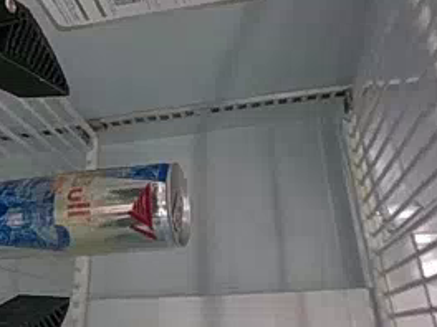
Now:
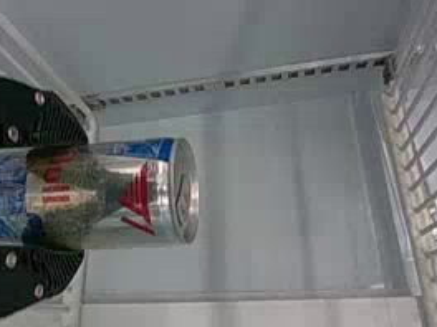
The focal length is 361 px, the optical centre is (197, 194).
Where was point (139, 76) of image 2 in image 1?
[138, 103]
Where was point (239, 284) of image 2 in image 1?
[224, 281]
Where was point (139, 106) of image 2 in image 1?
[137, 128]
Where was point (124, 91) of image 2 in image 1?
[124, 115]
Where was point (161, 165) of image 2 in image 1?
[160, 185]
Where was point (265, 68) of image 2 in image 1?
[246, 97]
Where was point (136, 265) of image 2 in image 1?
[135, 265]
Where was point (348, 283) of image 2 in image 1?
[315, 278]
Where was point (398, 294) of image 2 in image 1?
[355, 286]
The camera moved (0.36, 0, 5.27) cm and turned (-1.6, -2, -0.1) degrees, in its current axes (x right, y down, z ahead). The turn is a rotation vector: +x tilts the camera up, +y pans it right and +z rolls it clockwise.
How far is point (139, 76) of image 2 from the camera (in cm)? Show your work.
Same point in image 1: (138, 103)
Lens distortion: small
Corrected for the turn = (138, 103) rotated by (1.6, 2, 0.1) degrees = (151, 93)
Shift in y = 93 - 76 = 17 px
Pixels from centre = 93 - 194 = -101 px
Depth = (focal length · move down - pixels from centre · move ahead) / shift = (361 · 0 - (-101) · 5.27) / 17 = (0 - (-532.27)) / 17 = 532.27 / 17 = 31.3 cm
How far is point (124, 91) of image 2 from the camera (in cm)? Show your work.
Same point in image 1: (124, 115)
Lens distortion: small
Corrected for the turn = (124, 115) rotated by (1.6, 2, 0.1) degrees = (137, 105)
Shift in y = 105 - 91 = 14 px
Pixels from centre = 105 - 194 = -89 px
Depth = (focal length · move down - pixels from centre · move ahead) / shift = (361 · 0 - (-89) · 5.27) / 14 = (0 - (-469.03)) / 14 = 469.03 / 14 = 33.5 cm
